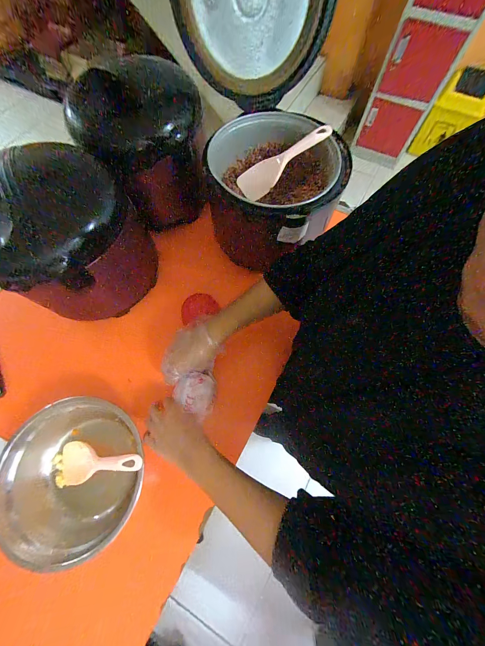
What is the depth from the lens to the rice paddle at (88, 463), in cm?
41.0
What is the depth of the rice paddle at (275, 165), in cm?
47.2
